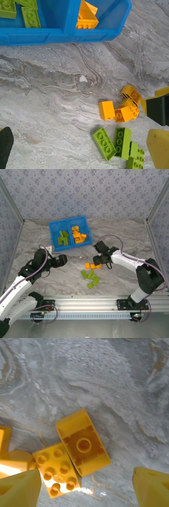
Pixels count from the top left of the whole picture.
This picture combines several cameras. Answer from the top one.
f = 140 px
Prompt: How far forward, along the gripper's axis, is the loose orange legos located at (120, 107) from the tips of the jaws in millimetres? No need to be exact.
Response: Approx. 221 mm

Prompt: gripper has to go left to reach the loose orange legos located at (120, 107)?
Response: No

